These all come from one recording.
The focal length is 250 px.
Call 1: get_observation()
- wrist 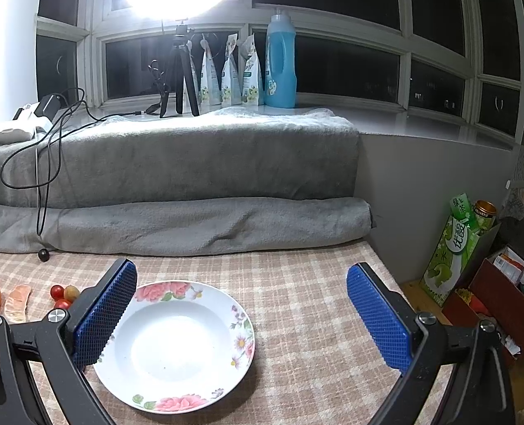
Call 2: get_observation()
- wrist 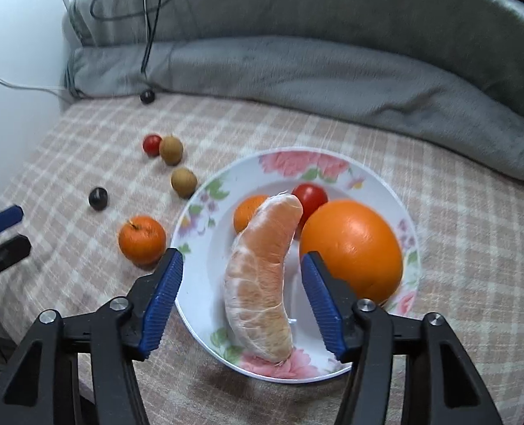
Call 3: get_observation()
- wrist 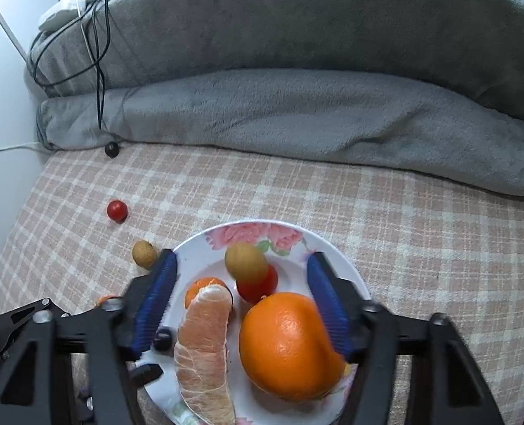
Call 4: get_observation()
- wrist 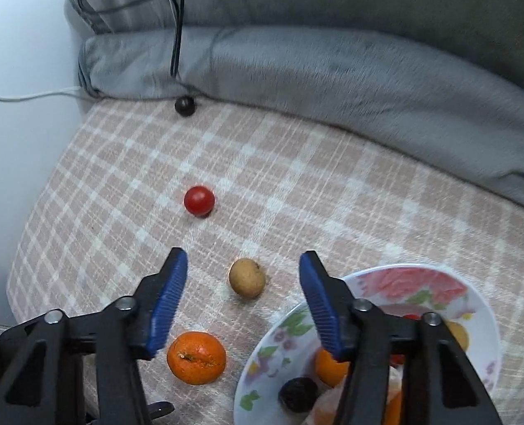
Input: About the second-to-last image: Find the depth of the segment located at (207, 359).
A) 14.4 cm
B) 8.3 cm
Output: A
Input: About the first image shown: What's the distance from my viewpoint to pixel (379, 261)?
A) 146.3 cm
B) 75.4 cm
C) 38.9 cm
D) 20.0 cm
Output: C
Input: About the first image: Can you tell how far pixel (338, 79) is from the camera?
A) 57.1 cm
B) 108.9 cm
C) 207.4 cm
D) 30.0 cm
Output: B
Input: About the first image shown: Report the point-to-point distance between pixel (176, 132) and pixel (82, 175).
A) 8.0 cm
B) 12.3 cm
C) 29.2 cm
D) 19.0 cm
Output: D
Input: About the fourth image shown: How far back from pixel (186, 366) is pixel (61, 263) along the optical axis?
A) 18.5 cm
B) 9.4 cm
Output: B
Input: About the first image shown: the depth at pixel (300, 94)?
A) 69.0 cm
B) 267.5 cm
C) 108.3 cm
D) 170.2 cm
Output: C
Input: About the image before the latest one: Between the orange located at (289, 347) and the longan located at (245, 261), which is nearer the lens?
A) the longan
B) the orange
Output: B
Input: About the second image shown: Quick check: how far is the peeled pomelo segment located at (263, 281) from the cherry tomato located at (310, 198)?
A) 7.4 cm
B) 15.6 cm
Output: A
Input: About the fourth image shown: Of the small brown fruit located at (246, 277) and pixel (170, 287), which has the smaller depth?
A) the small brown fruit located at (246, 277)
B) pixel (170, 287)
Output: B
